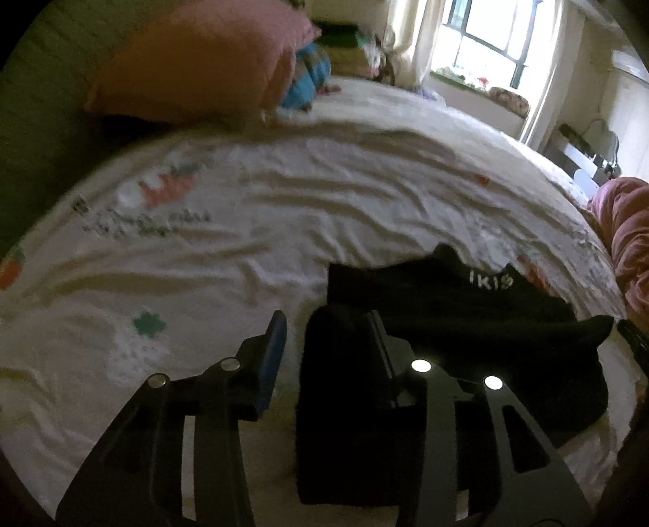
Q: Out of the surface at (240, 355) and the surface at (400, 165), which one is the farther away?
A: the surface at (400, 165)
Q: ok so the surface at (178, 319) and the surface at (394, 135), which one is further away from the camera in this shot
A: the surface at (394, 135)
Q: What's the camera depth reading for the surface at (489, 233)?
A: about 13.8 inches
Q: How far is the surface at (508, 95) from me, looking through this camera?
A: about 66.3 inches
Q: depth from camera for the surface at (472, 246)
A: about 12.5 inches
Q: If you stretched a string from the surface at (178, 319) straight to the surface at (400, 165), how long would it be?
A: about 16.7 inches
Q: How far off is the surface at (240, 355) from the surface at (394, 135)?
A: about 20.8 inches
